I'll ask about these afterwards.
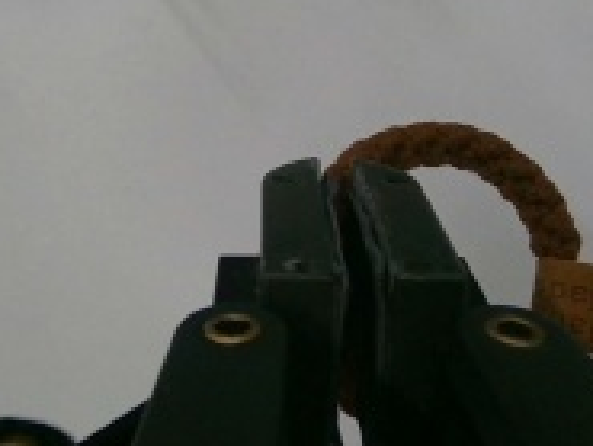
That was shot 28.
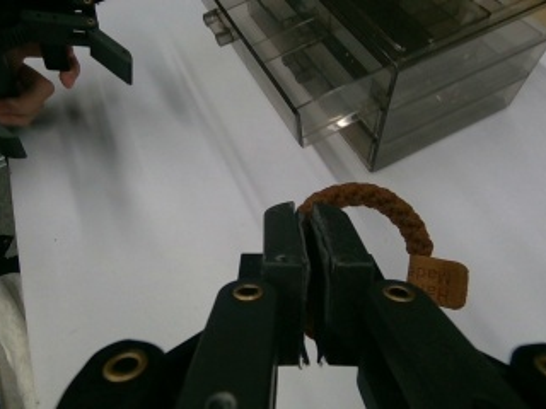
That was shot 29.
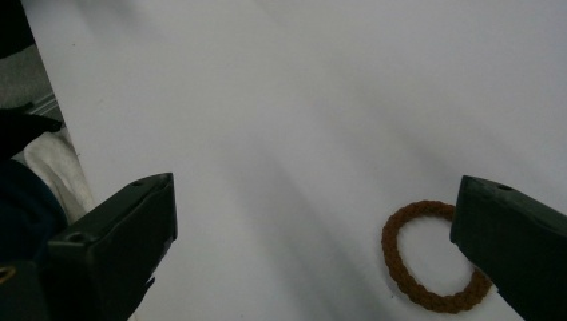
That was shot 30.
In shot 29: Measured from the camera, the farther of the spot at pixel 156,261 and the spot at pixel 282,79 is the spot at pixel 282,79.
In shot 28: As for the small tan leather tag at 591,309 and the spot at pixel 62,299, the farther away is the spot at pixel 62,299.
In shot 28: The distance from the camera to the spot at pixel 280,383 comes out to 0.06 meters.
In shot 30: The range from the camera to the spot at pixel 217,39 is 0.24 meters.
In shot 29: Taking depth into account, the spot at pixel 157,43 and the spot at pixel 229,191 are 0.21 meters apart.
